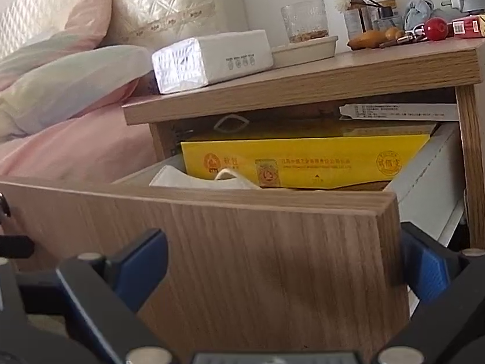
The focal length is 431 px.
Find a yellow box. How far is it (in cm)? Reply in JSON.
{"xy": [304, 162], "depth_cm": 39.2}
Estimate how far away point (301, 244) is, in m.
0.13
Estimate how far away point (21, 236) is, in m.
0.29
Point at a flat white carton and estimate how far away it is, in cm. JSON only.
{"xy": [403, 111], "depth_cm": 36.0}
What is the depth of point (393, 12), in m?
0.69
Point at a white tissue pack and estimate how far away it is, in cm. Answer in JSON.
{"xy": [212, 58], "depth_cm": 49.5}
